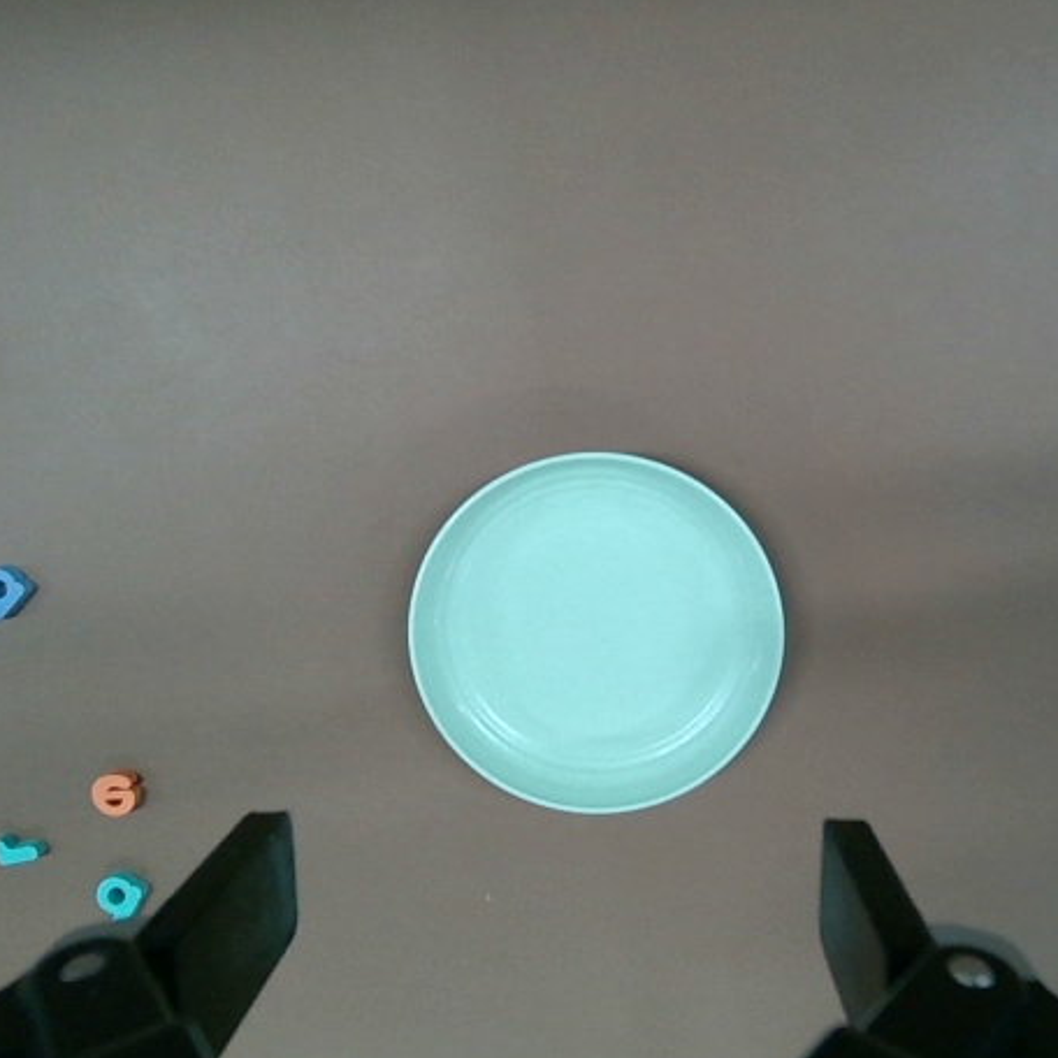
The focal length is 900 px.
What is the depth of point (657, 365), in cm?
47.6
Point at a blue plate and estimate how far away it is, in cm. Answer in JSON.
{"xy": [597, 613], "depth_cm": 49.6}
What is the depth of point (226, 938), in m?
0.123
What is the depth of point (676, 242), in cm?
46.5
